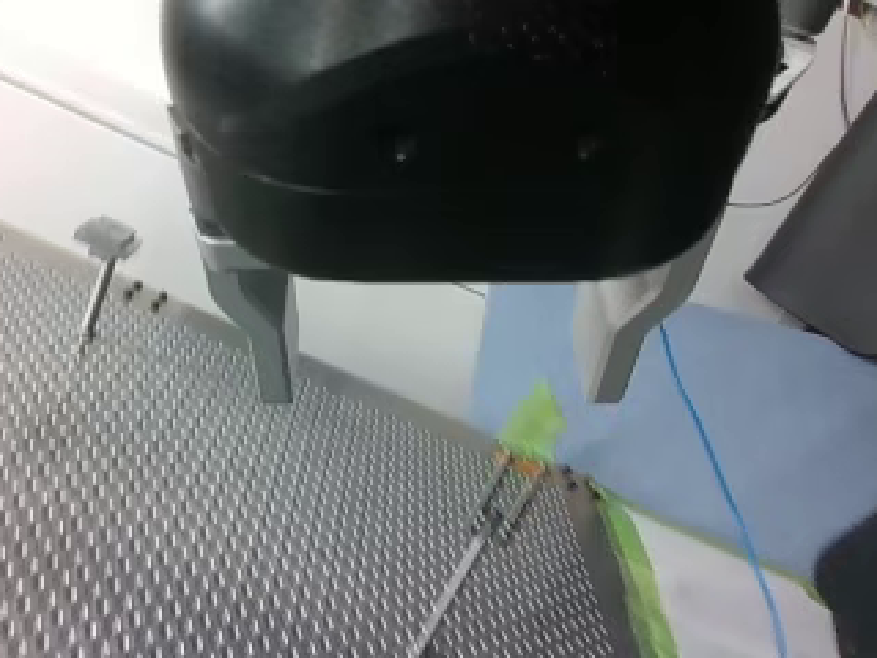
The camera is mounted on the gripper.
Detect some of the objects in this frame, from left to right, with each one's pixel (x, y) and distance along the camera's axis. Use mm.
1. metal sliding latch: [108, 239]; 693 mm
2. green tape: [533, 431]; 992 mm
3. green tape: [645, 612]; 764 mm

